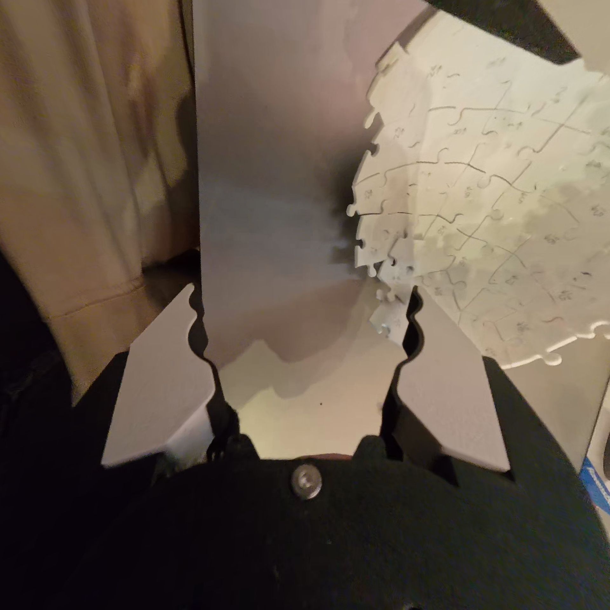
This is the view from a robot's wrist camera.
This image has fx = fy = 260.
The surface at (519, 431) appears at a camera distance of 2.5 inches.
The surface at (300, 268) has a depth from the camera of 5.8 inches.
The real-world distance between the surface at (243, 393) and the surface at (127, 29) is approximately 7.7 inches.
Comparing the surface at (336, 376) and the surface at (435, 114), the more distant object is the surface at (336, 376).
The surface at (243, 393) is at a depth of 6.4 inches.
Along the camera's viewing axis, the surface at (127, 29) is 4.7 inches out.
